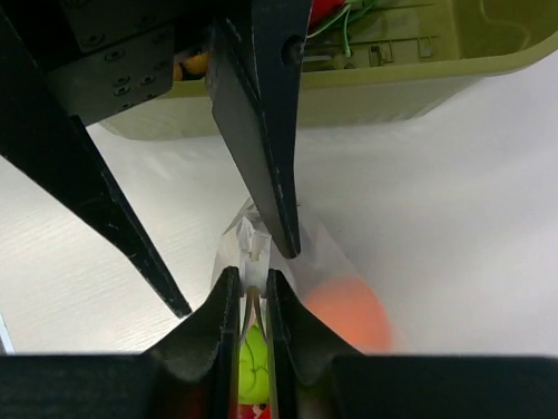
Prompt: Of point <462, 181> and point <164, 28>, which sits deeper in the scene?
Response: Point <462, 181>.

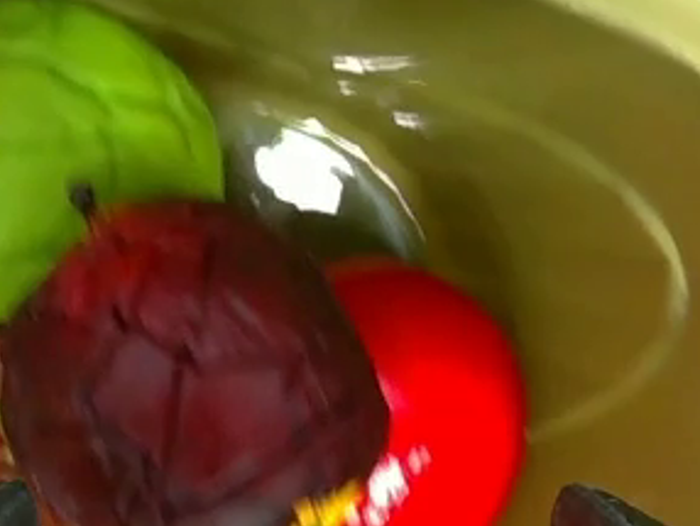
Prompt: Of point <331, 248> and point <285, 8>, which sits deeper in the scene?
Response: Point <331, 248>.

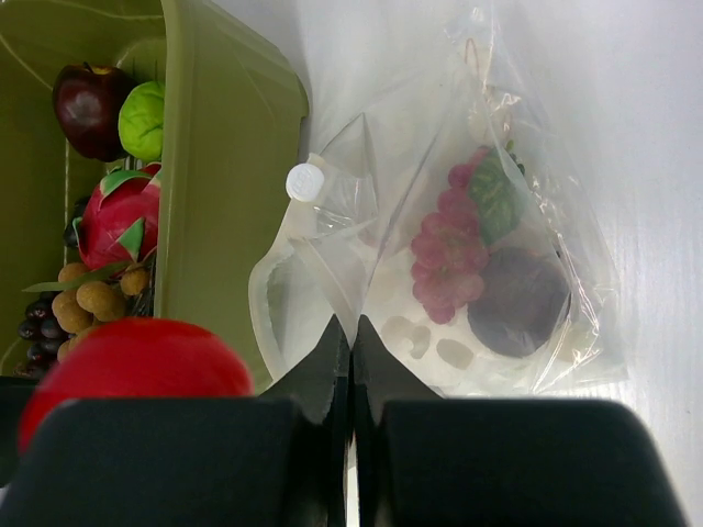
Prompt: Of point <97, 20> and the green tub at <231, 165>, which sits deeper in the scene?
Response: Point <97, 20>.

